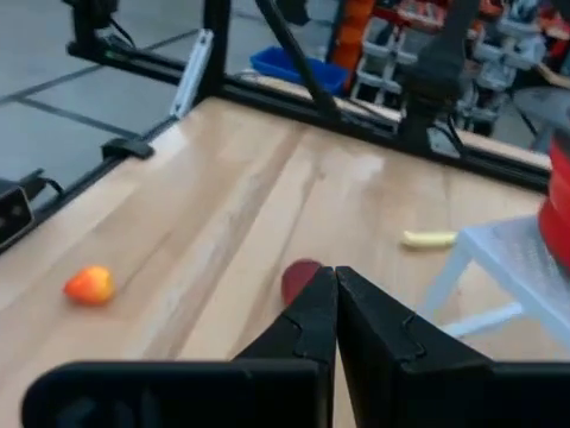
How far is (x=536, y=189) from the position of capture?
62.3 centimetres

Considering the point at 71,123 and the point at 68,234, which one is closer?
the point at 68,234

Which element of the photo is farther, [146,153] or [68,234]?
[146,153]

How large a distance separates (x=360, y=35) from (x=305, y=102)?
6.694 feet

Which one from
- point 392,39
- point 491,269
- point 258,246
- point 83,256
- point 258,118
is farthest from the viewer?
point 392,39

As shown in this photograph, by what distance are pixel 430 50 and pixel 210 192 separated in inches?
15.63

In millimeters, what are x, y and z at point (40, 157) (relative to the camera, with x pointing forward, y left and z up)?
(1869, 1181, 273)

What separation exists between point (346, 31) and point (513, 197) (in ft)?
7.248

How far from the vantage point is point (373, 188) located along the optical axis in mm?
541

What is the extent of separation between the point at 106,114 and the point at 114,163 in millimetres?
2093

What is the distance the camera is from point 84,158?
1927mm

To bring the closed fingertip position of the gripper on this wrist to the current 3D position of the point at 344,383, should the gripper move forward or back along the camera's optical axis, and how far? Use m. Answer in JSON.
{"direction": "forward", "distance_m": 0.191}

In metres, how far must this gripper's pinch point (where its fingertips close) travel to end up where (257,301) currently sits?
0.250

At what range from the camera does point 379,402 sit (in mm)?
65

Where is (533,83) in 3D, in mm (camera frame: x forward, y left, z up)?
(1929, -1287, 672)

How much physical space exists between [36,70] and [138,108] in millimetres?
807

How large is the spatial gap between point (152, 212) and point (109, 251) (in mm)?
69

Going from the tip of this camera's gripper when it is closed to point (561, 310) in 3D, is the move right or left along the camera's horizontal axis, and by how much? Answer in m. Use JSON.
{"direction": "right", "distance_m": 0.140}

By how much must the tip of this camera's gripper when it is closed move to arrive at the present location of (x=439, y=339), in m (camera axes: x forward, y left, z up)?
(-0.046, -0.012, -0.002)

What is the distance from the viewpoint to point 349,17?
7.965ft

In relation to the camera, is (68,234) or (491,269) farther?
(68,234)

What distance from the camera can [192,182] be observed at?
474 millimetres

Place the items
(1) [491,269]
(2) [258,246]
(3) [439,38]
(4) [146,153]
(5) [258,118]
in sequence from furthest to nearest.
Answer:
(5) [258,118], (3) [439,38], (4) [146,153], (2) [258,246], (1) [491,269]

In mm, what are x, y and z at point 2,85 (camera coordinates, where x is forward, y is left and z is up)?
(2367, 1727, 789)

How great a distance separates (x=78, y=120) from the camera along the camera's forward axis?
2201 millimetres

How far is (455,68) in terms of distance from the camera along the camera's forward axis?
0.563 meters

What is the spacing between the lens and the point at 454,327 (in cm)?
36.2
